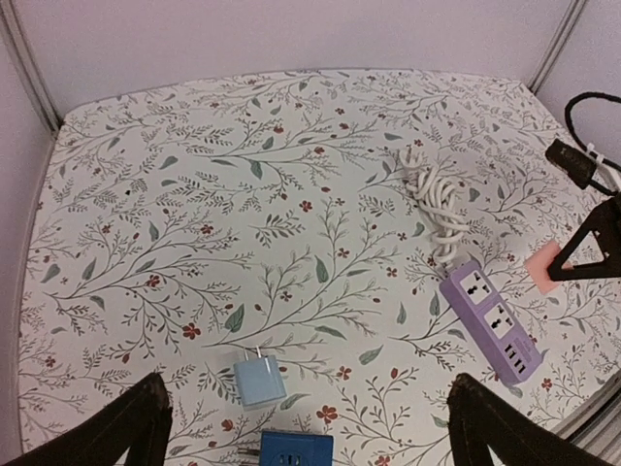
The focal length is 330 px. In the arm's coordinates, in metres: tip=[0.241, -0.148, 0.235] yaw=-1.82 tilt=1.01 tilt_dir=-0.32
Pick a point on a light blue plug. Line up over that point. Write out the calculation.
Light blue plug: at (257, 376)
Where the gripper would land: (280, 411)
Offset right in the image: about -0.023 m
Offset up in the image: about 0.032 m
Image right, in the arm's axes = (cos(yaw), sin(yaw)) = (cos(-1.82), sin(-1.82)) = (-0.247, -0.969)
Image up, in the arm's axes = (-sin(yaw), cos(yaw)) = (0.969, -0.247)
Move = offset right * image right + offset up * image up = -0.023 * (-0.247, -0.969) + 0.032 * (0.969, -0.247) = (0.037, 0.014) m
Goal = tip + move = (0.241, -0.148) + (0.037, 0.014) = (0.278, -0.134) m
Length of the move = sqrt(0.037^2 + 0.014^2) = 0.040 m
Lined up to begin with (within 0.02 m)? 0.040 >= 0.02, so no
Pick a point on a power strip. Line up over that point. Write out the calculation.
Power strip: at (503, 340)
Where the gripper would land: (280, 411)
Offset right in the image: about 0.245 m
Offset up in the image: about 0.059 m
Image right, in the arm's axes = (cos(yaw), sin(yaw)) = (cos(-1.82), sin(-1.82)) = (-0.247, -0.969)
Image up, in the arm's axes = (-sin(yaw), cos(yaw)) = (0.969, -0.247)
Move = offset right * image right + offset up * image up = 0.245 * (-0.247, -0.969) + 0.059 * (0.969, -0.247) = (-0.003, -0.252) m
Goal = tip + move = (0.241, -0.148) + (-0.003, -0.252) = (0.238, -0.400) m
Length of the move = sqrt((-0.003)^2 + (-0.252)^2) = 0.252 m
Lined up to begin with (within 0.02 m)? 0.252 >= 0.02, so no
